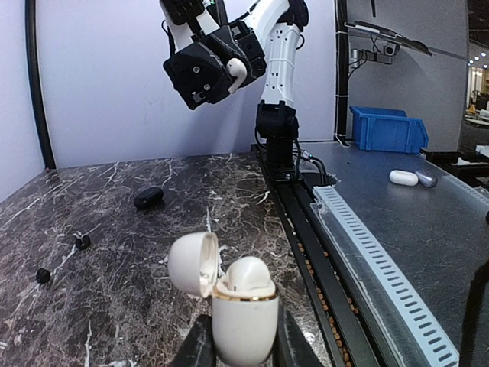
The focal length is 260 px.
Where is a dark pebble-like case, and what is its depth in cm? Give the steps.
Pixel: (147, 199)
Edge pixels: (135, 205), (162, 191)
Size in pixels = √((162 − 135)² + (205 − 191)²) = 30 px
Physical size ≈ 5.7 cm
Distance = focal length × physical size ÷ size in pixels = 260 × 5.7 ÷ 30 = 49.4 cm
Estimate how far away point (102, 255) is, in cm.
33.7
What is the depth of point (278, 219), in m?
0.414
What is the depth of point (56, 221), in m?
0.423
